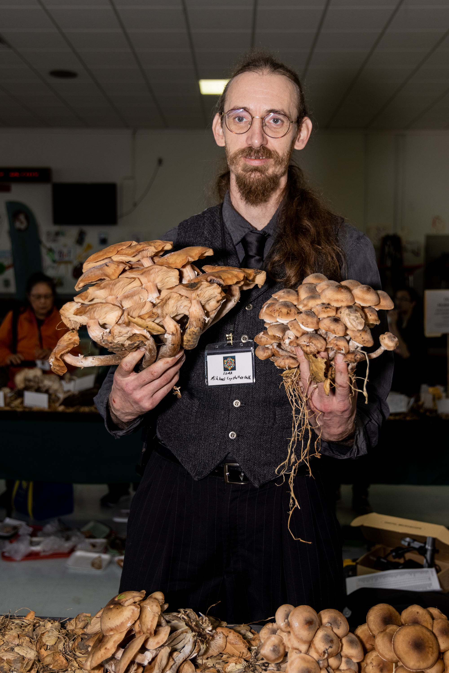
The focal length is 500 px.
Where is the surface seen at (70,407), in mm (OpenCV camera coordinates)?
(-1098, 504, 3592)

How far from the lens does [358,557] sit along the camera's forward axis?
3.63m

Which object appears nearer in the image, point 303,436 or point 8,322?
point 303,436

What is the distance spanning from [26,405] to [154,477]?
8.03 ft

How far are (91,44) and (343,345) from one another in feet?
15.6

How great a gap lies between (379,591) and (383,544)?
0.82 meters

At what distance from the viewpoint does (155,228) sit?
23.5 ft

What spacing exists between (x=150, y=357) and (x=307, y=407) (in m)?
0.42

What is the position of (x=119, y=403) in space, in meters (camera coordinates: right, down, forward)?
(-0.28, 0.18, 1.33)

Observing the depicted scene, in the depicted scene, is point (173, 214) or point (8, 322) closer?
point (8, 322)

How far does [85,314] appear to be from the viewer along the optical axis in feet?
3.56

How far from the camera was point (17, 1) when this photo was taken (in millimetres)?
3980

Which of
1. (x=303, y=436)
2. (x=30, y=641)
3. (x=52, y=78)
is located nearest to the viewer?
(x=30, y=641)

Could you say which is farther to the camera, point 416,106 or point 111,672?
point 416,106

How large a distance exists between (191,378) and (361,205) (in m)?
6.21

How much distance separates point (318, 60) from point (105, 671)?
5.33 metres

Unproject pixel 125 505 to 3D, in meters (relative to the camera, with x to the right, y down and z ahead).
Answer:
(-0.92, 1.58, 4.69)

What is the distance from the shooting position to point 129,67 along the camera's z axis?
5105 millimetres

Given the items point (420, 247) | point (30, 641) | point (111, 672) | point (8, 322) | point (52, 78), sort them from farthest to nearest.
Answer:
1. point (420, 247)
2. point (52, 78)
3. point (8, 322)
4. point (30, 641)
5. point (111, 672)

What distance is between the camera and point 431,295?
13.4 ft

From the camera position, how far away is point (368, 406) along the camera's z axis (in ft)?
4.84

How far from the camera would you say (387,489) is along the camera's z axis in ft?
17.0

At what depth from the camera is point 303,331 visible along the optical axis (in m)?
1.09
